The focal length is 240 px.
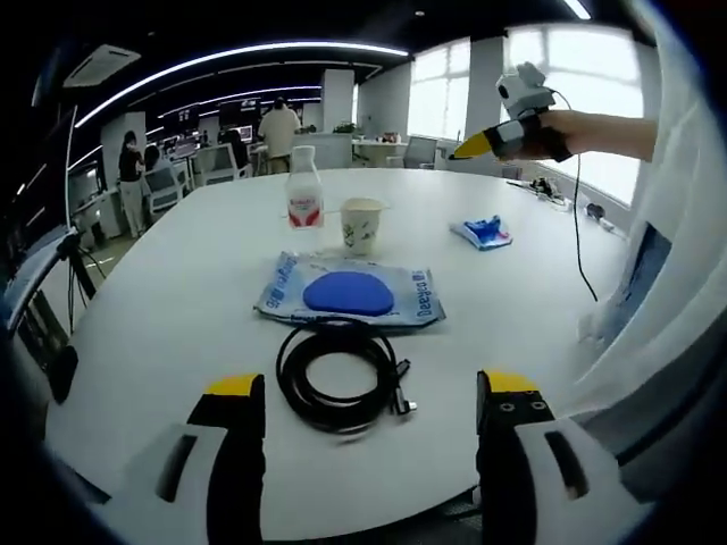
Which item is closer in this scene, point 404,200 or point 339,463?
point 339,463

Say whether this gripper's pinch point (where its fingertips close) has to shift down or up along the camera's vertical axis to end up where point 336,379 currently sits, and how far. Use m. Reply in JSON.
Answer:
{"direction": "down", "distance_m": 0.051}

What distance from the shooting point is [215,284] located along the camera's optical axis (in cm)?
30.9

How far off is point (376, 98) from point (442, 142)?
10.479ft

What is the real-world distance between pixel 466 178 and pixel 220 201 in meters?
1.120

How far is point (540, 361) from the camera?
0.704 ft

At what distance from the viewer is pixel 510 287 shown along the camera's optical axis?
1.105 ft

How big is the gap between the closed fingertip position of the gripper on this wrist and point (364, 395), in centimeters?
7.9

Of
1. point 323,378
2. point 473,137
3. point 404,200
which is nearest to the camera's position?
point 323,378

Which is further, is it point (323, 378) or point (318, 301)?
point (318, 301)

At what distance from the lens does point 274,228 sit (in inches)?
18.66

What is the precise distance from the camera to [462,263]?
38.9cm

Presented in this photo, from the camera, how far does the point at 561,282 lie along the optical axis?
0.358 meters

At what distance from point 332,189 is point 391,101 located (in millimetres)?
5247

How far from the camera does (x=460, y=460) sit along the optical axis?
13.6cm

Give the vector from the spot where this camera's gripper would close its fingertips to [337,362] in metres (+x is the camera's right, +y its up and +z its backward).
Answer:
(-0.030, -0.040, -0.096)

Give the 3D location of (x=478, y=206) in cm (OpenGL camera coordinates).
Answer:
(34.7, 20.5, -69.9)

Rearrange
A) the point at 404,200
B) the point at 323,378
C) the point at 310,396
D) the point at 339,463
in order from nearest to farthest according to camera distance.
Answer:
the point at 339,463 < the point at 310,396 < the point at 323,378 < the point at 404,200

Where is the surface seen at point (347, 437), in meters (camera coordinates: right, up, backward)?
(-0.019, -0.134, -0.157)

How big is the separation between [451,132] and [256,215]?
11.884 feet

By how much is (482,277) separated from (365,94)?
7.334 meters

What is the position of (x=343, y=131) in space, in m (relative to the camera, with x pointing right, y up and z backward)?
(-0.438, 2.216, -3.364)

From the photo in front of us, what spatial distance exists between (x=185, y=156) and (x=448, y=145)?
151.02 inches

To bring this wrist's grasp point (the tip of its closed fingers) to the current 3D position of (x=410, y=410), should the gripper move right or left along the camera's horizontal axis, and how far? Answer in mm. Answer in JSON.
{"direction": "right", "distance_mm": 35}

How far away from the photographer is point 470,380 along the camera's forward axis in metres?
0.204

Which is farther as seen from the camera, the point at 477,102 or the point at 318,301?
the point at 477,102

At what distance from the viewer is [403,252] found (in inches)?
16.16
